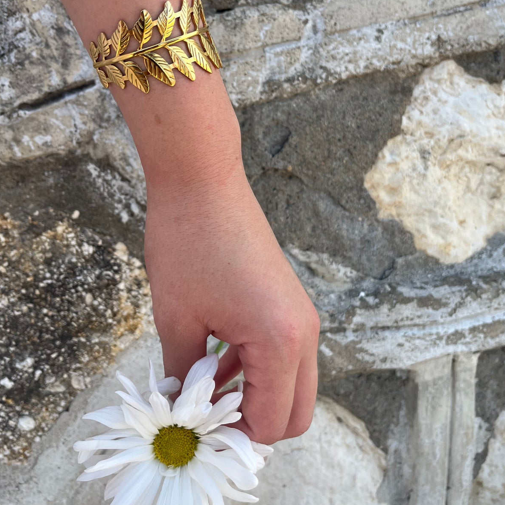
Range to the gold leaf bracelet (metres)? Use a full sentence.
The camera is separated from the gold leaf bracelet by 0.397 m.

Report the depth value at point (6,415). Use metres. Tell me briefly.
Point (6,415) has a depth from the camera of 0.498 m.

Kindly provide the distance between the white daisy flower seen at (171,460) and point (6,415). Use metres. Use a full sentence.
In the real scene, the white daisy flower seen at (171,460) and point (6,415) are separated by 0.133 m, point to point.

